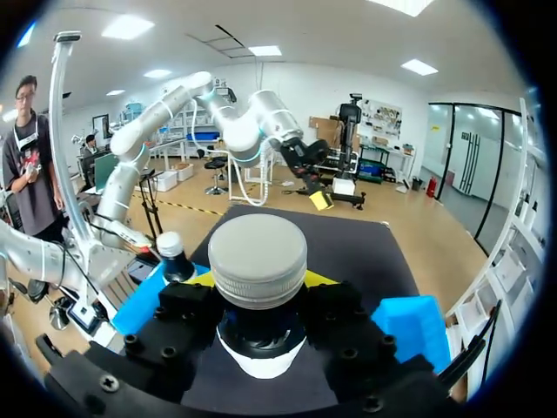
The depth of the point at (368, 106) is 135.0 in.
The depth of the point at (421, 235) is 72.1 in.
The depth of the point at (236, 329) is 3.2 in.
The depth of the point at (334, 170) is 139.0 in.
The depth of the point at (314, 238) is 23.7 in.
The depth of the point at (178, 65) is 118.7 in.
